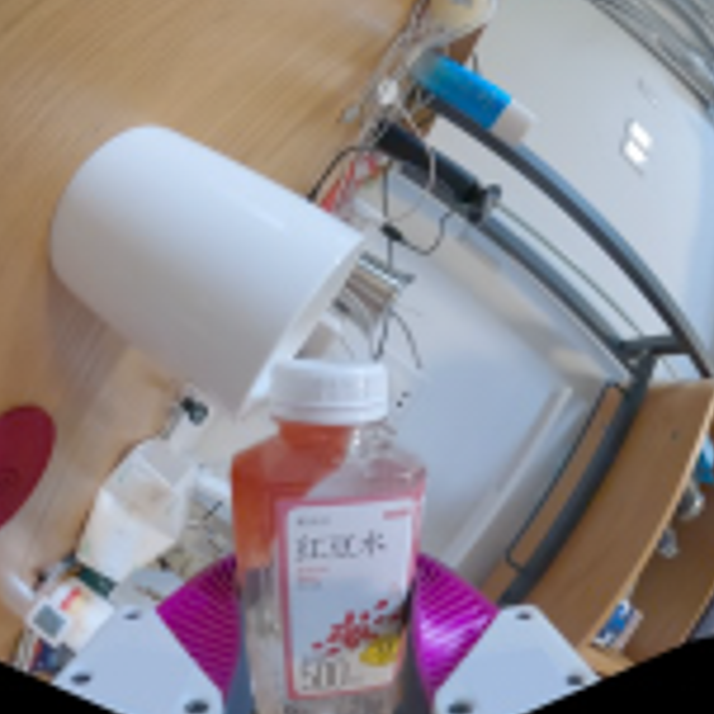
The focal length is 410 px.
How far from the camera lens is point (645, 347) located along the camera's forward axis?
1.681ft

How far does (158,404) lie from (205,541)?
0.203 m

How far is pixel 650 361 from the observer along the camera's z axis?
49.7cm

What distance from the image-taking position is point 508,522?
57.5cm

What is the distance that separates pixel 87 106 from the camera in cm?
8.2

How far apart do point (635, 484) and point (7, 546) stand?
62.0cm

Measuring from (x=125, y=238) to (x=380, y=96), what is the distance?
0.277 metres

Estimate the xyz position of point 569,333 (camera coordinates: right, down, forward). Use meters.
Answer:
(0.347, -0.043, 0.610)

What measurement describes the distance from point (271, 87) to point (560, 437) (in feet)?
2.028

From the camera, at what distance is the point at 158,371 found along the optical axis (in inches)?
11.01

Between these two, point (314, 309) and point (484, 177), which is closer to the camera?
point (314, 309)

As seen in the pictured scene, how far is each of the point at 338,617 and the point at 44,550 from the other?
0.903 ft

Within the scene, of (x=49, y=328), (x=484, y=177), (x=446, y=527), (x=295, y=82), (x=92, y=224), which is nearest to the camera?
(x=92, y=224)

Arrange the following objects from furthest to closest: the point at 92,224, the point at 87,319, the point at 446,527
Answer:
the point at 446,527
the point at 87,319
the point at 92,224

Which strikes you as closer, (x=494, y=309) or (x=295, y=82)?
(x=295, y=82)

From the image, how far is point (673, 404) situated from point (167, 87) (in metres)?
0.598

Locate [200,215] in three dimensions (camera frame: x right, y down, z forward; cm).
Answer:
(-4.0, -3.7, 9.7)

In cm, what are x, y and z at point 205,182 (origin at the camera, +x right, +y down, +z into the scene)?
(-4.0, -4.9, 10.1)

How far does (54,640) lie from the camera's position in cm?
23.1

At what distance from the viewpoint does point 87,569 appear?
35.3 cm

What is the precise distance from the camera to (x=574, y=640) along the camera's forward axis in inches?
12.83

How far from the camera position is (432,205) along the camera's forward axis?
1.931 feet

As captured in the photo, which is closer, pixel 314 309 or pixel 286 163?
pixel 314 309
